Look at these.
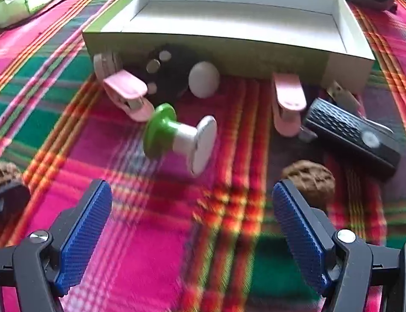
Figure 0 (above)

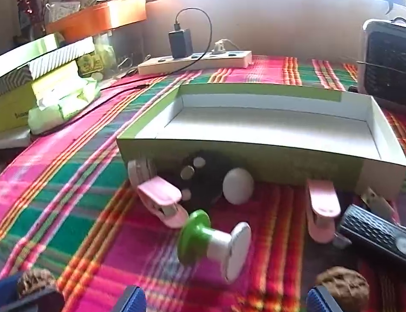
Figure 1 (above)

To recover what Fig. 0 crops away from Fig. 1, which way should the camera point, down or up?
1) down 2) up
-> 2)
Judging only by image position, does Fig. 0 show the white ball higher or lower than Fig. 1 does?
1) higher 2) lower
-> 1)
